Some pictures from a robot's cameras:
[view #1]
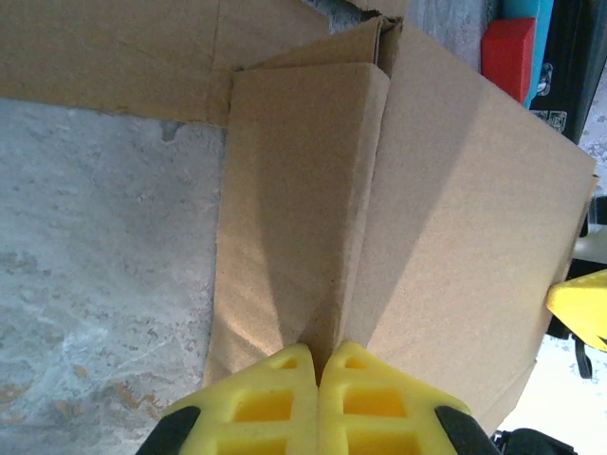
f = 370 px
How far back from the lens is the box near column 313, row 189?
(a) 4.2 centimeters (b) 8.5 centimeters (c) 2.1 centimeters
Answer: b
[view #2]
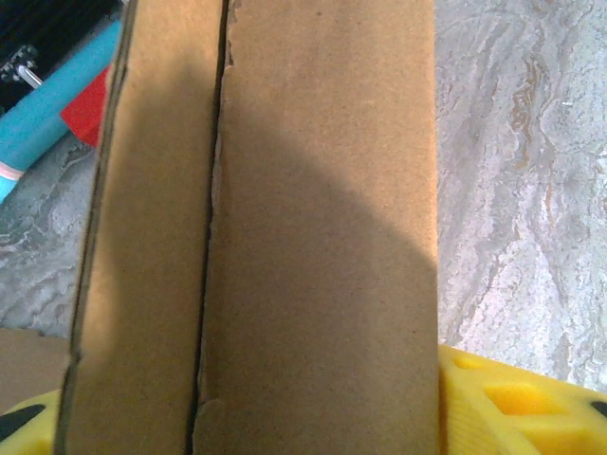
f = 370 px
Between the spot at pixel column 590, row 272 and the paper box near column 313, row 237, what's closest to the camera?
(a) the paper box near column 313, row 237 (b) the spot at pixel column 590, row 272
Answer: a
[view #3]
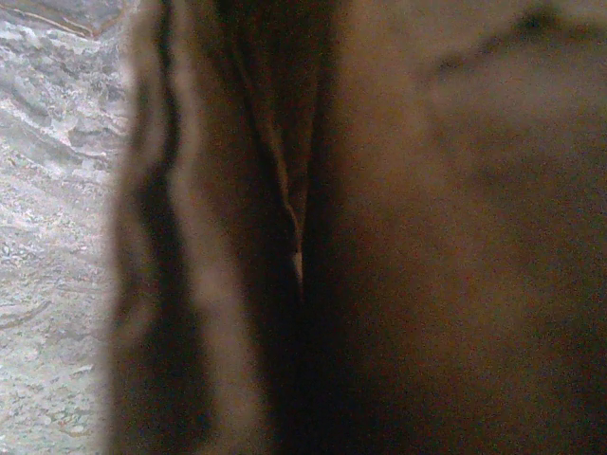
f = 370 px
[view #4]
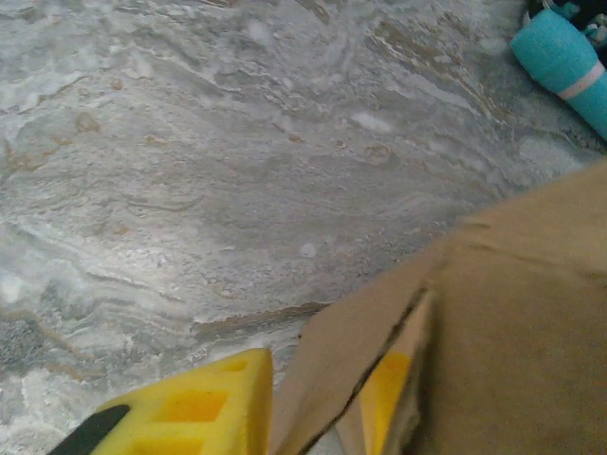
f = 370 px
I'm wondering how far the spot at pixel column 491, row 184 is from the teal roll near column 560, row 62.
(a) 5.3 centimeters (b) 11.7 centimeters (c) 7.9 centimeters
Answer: b
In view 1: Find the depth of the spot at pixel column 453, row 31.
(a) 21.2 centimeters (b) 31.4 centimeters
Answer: a
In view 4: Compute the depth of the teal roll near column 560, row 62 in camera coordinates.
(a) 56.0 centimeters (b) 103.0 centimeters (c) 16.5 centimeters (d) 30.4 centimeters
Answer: d
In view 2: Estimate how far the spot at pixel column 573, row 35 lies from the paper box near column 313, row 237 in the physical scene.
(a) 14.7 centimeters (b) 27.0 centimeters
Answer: b
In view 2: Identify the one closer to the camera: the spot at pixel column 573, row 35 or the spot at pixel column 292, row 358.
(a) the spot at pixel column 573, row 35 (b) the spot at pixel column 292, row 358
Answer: b
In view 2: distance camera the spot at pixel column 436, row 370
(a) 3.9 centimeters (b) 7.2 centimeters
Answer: b
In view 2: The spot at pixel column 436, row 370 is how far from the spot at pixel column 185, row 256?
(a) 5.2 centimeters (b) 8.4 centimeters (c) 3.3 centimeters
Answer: a
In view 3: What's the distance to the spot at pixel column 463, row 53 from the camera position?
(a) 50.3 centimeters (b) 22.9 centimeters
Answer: b
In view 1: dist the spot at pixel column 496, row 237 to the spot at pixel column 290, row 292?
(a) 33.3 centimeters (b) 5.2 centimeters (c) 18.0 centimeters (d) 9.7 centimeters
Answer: d
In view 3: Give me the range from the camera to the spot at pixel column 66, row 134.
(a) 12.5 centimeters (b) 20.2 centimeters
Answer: b
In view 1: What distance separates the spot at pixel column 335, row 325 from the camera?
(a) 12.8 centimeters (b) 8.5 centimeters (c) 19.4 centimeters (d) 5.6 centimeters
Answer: b
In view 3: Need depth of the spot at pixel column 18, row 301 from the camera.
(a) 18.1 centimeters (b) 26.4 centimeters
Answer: a
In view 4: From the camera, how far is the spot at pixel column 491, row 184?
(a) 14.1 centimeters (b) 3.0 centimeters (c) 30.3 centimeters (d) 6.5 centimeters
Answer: c
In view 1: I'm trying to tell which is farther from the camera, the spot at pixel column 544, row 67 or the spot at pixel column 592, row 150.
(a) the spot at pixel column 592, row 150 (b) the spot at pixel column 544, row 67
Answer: a
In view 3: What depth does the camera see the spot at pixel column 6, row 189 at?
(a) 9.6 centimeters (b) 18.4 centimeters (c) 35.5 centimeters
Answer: b
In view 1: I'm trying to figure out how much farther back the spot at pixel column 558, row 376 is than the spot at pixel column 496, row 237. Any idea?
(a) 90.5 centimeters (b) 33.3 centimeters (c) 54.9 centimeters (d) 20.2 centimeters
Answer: c
